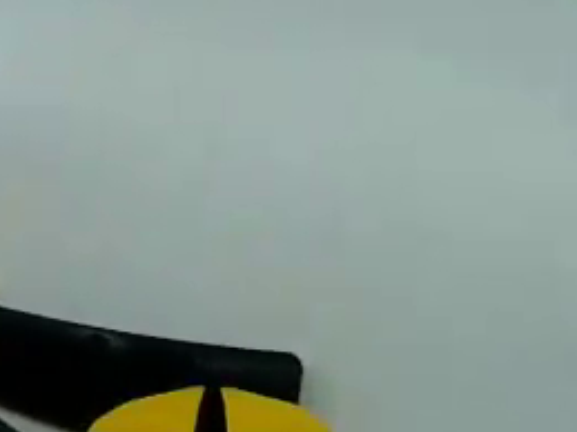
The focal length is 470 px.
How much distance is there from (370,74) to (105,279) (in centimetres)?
12.1

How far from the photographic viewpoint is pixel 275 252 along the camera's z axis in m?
0.152

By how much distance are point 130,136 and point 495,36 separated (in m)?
0.147

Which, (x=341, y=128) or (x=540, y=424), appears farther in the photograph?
(x=341, y=128)

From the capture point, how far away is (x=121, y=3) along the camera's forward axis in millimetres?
196

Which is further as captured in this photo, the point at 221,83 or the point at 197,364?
the point at 221,83

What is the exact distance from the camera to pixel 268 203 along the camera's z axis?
0.515 feet

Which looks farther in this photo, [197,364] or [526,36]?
[526,36]

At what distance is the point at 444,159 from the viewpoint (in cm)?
15.0

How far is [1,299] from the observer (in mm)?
165

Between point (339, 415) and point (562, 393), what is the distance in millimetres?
72

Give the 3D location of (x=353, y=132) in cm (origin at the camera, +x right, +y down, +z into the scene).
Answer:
(2.2, -2.8, 15.8)

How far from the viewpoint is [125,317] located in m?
0.154

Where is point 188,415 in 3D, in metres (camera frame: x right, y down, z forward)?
(-0.020, 0.043, 0.092)

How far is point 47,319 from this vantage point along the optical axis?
0.487 ft

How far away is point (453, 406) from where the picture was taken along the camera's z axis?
0.130m

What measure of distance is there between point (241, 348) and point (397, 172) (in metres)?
0.074

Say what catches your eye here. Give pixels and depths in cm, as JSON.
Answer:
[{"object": "remote", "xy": [114, 364], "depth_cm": 13.7}]
